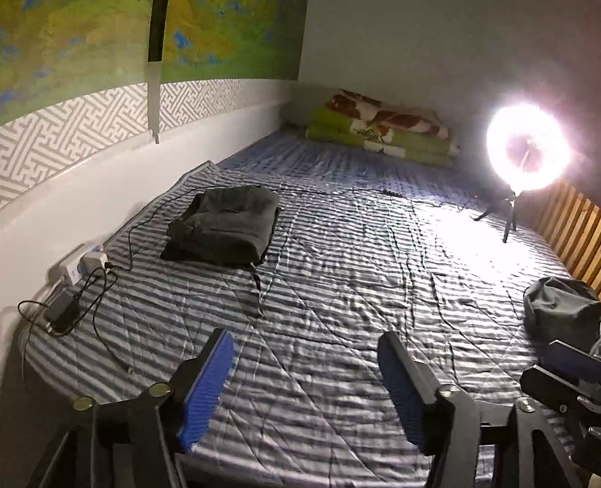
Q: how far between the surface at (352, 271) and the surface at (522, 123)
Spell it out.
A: seventy-three centimetres
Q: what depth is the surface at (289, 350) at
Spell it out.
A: forty-one centimetres
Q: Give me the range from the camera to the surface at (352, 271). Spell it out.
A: fifty-seven centimetres
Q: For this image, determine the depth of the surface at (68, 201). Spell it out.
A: forty-two centimetres
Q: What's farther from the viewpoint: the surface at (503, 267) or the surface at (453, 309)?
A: the surface at (503, 267)
